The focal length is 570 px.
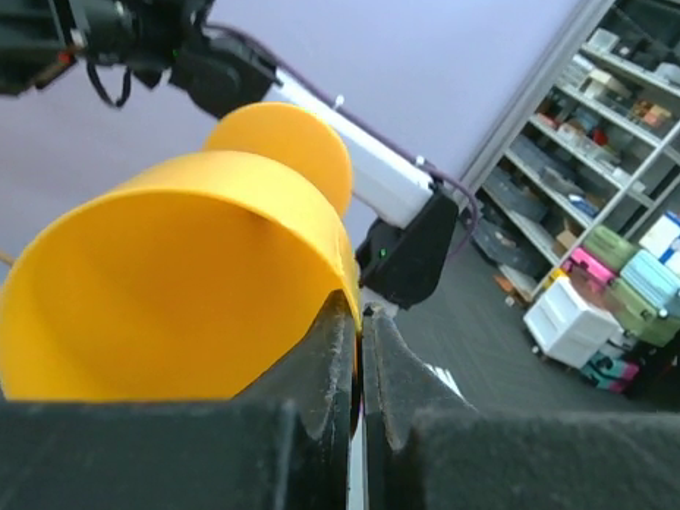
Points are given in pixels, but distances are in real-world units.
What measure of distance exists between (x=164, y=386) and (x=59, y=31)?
302mm

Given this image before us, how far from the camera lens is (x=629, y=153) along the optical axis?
411.2cm

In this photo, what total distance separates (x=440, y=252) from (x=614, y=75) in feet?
14.623

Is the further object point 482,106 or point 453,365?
point 453,365

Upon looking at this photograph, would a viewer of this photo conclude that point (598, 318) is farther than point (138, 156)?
Yes

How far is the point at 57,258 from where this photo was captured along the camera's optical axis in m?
0.141

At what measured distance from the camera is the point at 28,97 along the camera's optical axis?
0.711 m

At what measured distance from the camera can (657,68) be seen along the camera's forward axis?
13.078 feet

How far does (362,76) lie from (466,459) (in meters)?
0.815

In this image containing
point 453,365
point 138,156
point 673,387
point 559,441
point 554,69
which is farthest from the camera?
point 673,387

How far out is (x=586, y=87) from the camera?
4439mm

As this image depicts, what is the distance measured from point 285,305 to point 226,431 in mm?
147

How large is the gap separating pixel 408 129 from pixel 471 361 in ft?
7.956

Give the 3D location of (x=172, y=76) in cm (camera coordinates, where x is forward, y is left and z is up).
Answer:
(45.9, 13.5, 14.3)

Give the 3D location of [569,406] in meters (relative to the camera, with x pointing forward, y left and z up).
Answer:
(3.263, -1.321, -0.872)

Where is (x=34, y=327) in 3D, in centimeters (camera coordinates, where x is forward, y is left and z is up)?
(13.7, 7.2, -1.7)

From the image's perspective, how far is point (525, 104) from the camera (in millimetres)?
879

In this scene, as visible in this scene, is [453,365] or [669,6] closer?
[453,365]

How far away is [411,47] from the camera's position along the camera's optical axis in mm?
795

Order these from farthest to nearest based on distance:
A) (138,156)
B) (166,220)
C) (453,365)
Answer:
1. (453,365)
2. (138,156)
3. (166,220)

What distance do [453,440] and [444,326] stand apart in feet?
10.884

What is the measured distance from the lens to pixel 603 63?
4.332 metres

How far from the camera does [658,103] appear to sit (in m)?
3.982
